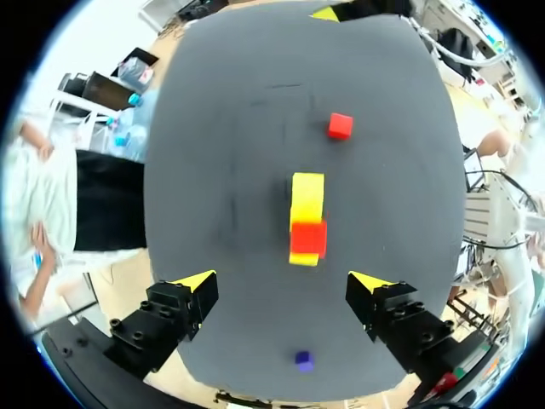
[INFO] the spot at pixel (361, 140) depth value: 9.7 in
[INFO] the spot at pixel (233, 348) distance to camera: 11.7 in
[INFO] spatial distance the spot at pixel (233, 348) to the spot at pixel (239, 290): 6.6 in
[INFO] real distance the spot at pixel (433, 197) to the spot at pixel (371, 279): 10.7 in
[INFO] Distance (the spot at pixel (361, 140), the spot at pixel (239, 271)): 11.5 in
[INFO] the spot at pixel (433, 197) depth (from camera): 9.3 in
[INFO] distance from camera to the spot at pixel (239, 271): 11.2 in
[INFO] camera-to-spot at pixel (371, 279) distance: 3.4 in
